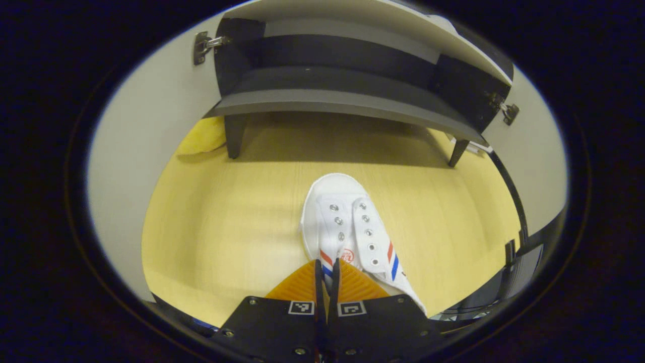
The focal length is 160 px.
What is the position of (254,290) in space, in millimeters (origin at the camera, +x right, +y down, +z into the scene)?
(-81, 144, 138)

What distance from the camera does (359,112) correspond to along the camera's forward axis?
15.4cm

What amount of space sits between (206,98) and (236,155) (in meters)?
0.140

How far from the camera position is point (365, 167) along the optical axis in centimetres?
25.3

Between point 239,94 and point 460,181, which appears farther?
point 460,181

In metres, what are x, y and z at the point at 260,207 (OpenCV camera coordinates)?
(-0.083, 0.037, 0.200)

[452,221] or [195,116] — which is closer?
[195,116]

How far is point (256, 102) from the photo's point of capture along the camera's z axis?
13.7 centimetres

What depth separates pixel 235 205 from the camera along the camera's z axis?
0.198m

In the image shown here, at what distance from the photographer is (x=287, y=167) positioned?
24.0 centimetres

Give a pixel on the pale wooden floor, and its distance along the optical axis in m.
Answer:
(227,227), 0.179 m

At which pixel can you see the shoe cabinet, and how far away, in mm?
[347,98], 156 mm

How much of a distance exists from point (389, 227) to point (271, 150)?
228 mm

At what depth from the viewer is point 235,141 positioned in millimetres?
212

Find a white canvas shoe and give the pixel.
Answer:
(336, 216)

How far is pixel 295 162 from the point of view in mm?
247

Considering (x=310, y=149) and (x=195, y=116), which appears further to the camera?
(x=310, y=149)

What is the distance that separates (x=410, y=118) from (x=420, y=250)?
7.80 inches

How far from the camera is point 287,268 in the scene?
0.160 metres

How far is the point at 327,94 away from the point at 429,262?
0.286m
